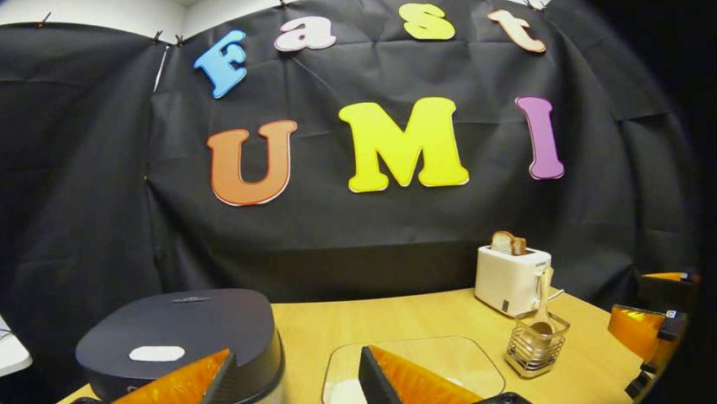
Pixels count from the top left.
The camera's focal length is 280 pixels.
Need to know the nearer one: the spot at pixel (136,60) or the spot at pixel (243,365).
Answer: The spot at pixel (243,365) is closest.
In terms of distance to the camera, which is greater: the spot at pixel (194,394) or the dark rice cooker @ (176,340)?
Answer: The dark rice cooker @ (176,340) is further.
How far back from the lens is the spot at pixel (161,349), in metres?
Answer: 0.138 meters, roughly.
